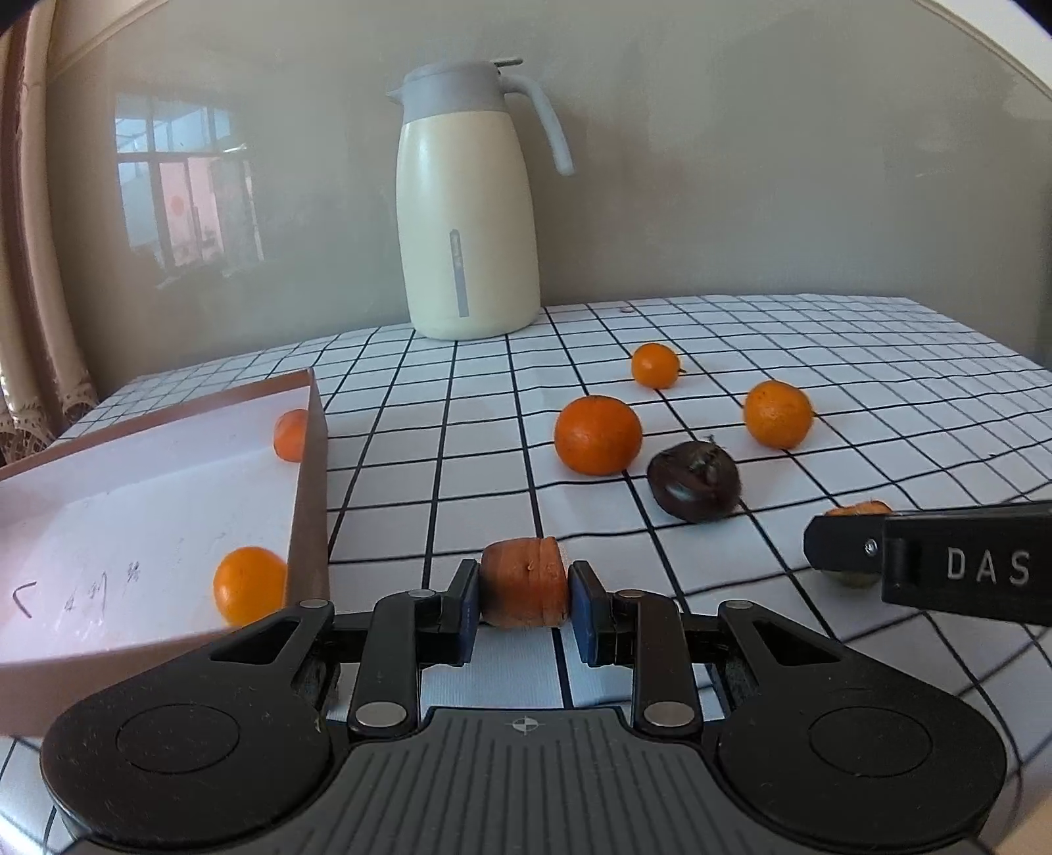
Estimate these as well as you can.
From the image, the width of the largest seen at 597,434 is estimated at 4.2 cm.
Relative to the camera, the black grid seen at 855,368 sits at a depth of 33.6 cm.
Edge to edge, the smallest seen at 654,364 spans 3.4 cm.
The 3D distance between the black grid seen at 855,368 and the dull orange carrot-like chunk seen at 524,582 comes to 35.4 cm.
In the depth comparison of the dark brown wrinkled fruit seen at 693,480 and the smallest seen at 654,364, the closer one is the dark brown wrinkled fruit.
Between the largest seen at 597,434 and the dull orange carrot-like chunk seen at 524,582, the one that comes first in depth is the dull orange carrot-like chunk.
